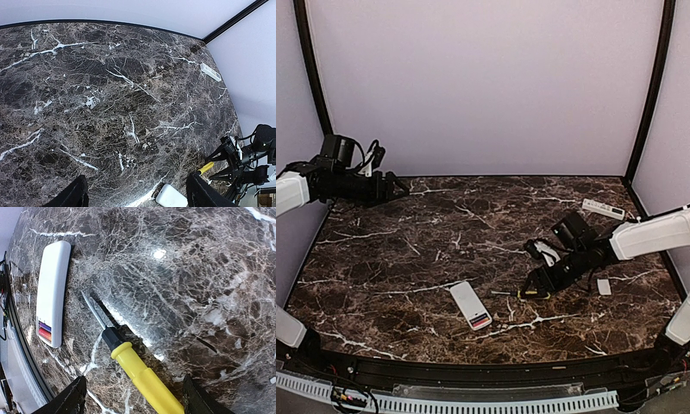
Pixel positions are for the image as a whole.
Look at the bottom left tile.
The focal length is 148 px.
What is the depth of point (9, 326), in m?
0.325
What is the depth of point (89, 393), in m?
0.149
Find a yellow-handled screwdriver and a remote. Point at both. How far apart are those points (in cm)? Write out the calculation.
Yellow-handled screwdriver: pixel (147, 377), depth ≈ 9.5 cm
Remote: pixel (52, 289), depth ≈ 15.0 cm
Gap in the image plane ≈ 12.4 cm
Depth gap = 15.0 - 9.5 = 5.5 cm
Distance = √(gap in the image plane² + depth gap²) = √(12.4² + 5.5²) = 13.6 cm
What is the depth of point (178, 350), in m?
0.099
